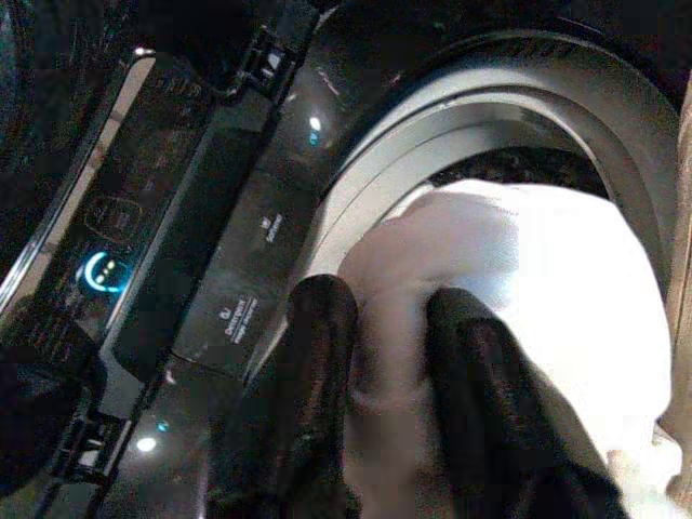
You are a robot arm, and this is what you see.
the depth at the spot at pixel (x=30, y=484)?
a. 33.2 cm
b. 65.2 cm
a.
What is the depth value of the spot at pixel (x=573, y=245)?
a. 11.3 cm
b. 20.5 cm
a.
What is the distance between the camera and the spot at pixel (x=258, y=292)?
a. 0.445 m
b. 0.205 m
a.
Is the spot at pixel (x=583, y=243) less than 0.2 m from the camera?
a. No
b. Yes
b.
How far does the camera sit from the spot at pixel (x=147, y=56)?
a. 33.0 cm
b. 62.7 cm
a.
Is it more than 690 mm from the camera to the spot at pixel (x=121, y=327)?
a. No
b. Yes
a.
